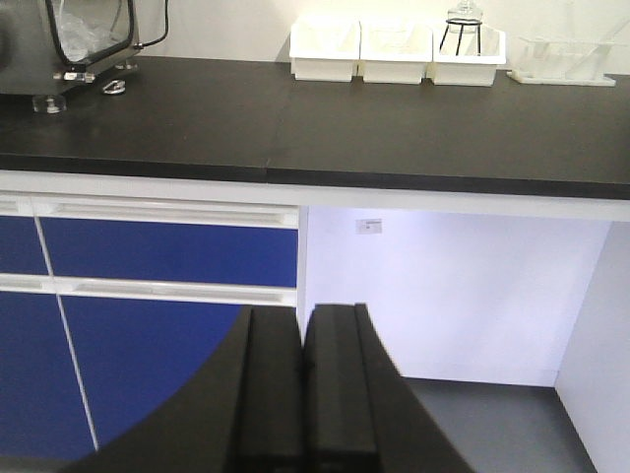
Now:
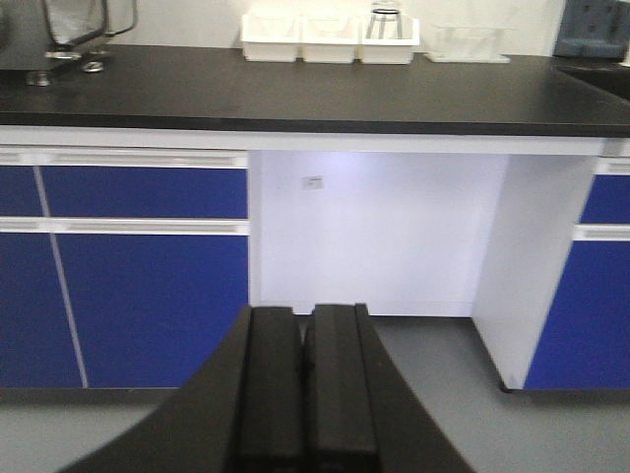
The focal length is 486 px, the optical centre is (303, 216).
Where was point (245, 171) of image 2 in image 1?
[295, 232]
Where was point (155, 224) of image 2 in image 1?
[180, 288]
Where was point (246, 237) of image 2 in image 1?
[294, 309]
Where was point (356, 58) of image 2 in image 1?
[427, 77]
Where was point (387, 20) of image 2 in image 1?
[465, 32]
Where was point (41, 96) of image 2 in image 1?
[48, 128]
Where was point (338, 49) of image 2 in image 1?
[404, 67]
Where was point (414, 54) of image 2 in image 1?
[497, 72]
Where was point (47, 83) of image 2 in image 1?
[57, 110]
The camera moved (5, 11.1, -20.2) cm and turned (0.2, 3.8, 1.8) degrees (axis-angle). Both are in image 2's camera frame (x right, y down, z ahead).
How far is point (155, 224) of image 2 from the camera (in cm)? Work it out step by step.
Same point in image 1: (180, 288)
Lens distortion: small
Without the rotation = (180, 288) rotated by (-0.2, -3.8, -1.8) degrees = (147, 296)
Disparity in y = 296 - 224 = 72 px
Pixels from centre = 296 - 216 = 80 px
Depth = (focal length · move down - pixels from centre · move ahead) / disparity = (486 · 11.1 - 80 · (-20.2)) / 72 = (5394.6 - (-1616)) / 72 = 7010.6 / 72 = 97.4 cm
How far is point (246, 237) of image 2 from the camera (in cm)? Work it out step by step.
Same point in image 1: (294, 309)
Lens distortion: small
Without the rotation = (294, 309) rotated by (-0.2, -3.8, -1.8) degrees = (265, 312)
Disparity in y = 312 - 237 = 75 px
Pixels from centre = 312 - 216 = 96 px
Depth = (focal length · move down - pixels from centre · move ahead) / disparity = (486 · 11.1 - 96 · (-20.2)) / 75 = (5394.6 - (-1939.2)) / 75 = 7333.8 / 75 = 97.8 cm
